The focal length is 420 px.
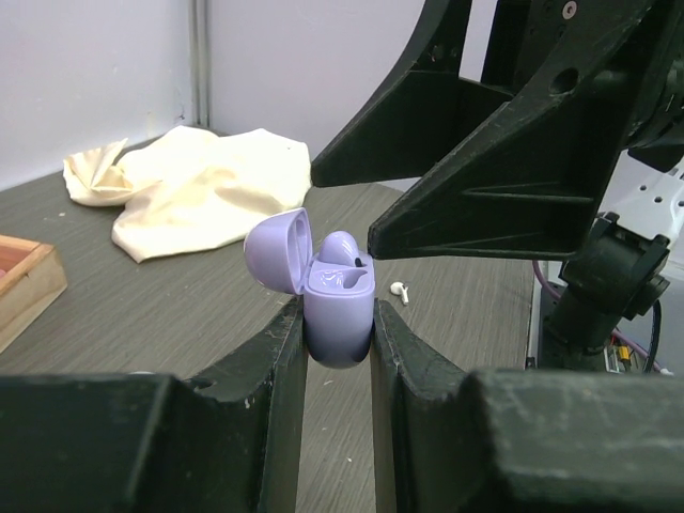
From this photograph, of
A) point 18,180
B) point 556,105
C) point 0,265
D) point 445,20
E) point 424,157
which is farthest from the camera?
point 18,180

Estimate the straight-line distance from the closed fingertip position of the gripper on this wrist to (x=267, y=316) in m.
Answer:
0.314

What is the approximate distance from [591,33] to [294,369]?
12.8cm

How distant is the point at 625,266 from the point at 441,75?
30.8 cm

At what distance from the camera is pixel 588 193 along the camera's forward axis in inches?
5.76

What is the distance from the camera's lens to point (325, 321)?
0.370 ft

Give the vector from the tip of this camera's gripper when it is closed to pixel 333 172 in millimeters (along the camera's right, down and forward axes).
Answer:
(-2, -58, 52)

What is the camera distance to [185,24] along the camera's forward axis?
799 millimetres

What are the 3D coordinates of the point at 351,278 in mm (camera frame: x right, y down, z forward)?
(3, 6, 126)

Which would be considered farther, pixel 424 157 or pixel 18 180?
pixel 18 180

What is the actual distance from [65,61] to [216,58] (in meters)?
0.294

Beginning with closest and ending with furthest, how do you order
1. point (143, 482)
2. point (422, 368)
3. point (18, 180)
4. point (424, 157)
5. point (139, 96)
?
point (143, 482)
point (422, 368)
point (424, 157)
point (18, 180)
point (139, 96)

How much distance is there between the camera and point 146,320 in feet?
1.375

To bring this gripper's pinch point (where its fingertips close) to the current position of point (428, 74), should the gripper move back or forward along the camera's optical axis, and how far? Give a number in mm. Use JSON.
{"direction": "forward", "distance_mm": 46}

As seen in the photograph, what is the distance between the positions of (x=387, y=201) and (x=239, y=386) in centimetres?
66.6

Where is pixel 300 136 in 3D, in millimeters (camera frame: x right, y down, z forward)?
(-83, -245, 842)

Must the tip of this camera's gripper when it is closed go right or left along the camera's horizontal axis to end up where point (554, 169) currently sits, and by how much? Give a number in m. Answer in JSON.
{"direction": "right", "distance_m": 0.078}

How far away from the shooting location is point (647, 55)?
12.2 centimetres

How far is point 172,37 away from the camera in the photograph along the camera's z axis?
78.4 centimetres

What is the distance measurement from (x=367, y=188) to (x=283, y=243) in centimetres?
64.7

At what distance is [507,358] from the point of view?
0.454 meters

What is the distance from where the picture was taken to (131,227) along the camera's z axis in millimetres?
508

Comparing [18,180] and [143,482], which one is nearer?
[143,482]

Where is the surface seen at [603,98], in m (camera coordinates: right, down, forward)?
(0.084, -0.051, 0.133)

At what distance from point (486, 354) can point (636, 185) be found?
22.7 centimetres

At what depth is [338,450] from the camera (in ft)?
1.111

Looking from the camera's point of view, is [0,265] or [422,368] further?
[0,265]
